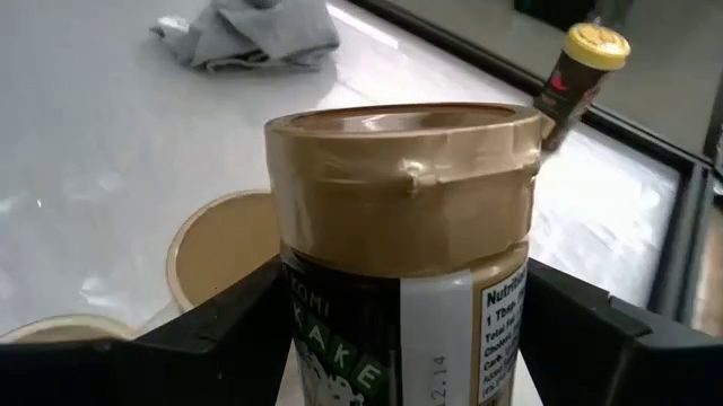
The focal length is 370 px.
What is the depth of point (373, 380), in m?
0.074
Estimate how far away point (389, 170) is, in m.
0.063
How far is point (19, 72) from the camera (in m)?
0.338
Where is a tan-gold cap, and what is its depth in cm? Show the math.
Location: (595, 45)
Edges: (567, 37), (626, 56)
Span in pixels = sqrt((626 - 567)^2 + (56 - 37)^2) = 62 px
Actual span: about 4.8 cm
Distance = focal length * actual span / span in pixels = 370 * 4.8 / 62 = 28.6 cm
